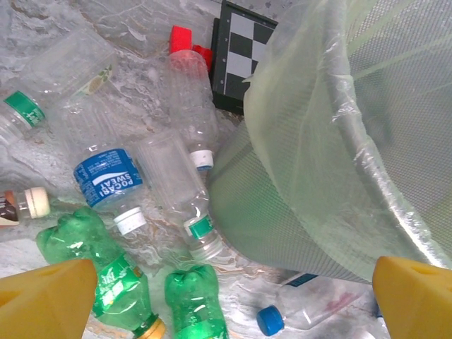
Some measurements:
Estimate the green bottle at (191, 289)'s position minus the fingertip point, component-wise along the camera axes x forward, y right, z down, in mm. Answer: (207, -43, 95)
